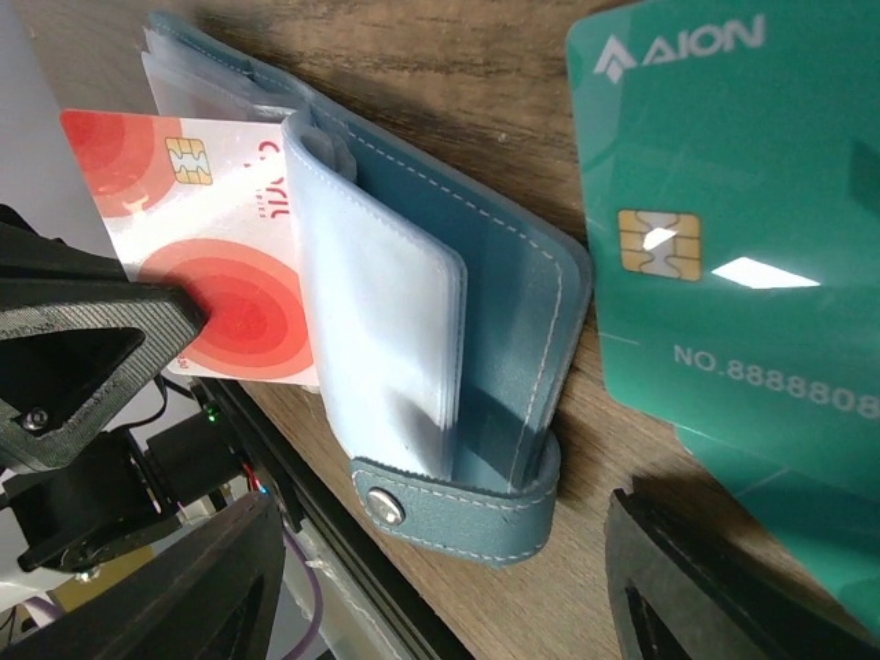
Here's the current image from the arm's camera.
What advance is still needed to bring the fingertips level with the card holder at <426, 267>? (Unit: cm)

0.9cm

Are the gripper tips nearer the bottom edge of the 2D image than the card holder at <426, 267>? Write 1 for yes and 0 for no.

1

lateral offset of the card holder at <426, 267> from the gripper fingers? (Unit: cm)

Left 0.3cm

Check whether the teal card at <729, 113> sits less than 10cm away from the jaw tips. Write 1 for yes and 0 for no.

1

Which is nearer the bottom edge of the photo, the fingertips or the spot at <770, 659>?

The spot at <770, 659>

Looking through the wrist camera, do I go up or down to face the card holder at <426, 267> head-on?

Up

